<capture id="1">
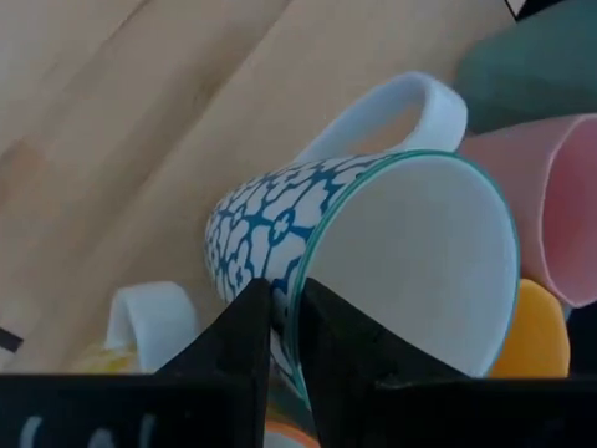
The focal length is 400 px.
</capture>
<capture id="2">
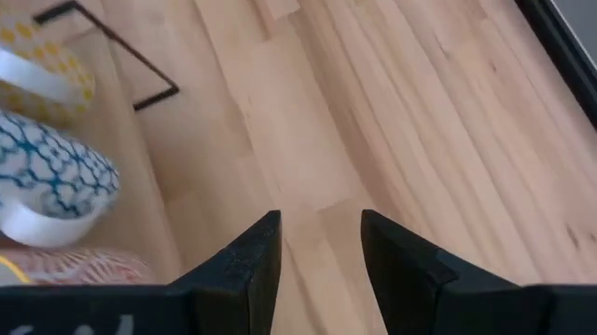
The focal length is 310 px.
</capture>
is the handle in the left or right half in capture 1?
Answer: Right
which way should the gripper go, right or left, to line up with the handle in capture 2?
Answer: Left
